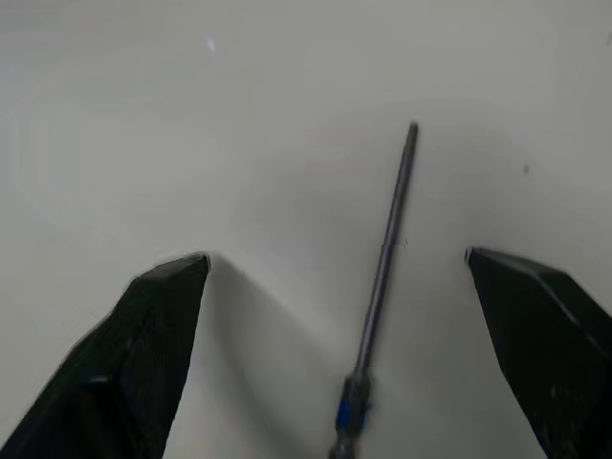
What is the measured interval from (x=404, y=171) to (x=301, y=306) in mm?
51

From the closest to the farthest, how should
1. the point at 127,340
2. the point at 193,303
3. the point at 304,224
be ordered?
the point at 127,340
the point at 193,303
the point at 304,224

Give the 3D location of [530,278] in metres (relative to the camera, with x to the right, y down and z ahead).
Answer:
(0.044, 0.010, 0.072)

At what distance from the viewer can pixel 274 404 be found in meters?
0.097

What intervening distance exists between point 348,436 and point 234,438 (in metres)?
0.029

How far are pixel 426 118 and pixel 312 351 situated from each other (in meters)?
0.078

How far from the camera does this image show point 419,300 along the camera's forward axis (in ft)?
0.335

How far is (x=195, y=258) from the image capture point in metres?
0.090

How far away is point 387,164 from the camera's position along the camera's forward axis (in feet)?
0.374

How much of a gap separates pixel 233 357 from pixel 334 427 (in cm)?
3.2

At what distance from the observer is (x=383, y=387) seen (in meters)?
0.096

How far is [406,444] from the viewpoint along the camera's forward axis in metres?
0.091

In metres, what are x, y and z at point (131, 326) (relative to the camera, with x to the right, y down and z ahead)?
(-0.029, 0.017, 0.062)

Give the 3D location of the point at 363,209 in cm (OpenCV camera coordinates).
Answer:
(1.8, -0.5, 11.1)

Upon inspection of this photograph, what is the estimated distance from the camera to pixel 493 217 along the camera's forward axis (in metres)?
0.107

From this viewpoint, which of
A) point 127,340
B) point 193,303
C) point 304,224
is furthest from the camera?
point 304,224

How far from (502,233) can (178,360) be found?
92 mm

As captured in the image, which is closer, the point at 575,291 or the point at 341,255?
the point at 575,291

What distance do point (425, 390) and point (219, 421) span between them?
54 millimetres

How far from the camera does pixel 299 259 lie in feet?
0.356

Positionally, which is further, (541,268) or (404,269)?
(404,269)

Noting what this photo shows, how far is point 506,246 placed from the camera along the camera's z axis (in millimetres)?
105

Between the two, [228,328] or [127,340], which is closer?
[127,340]
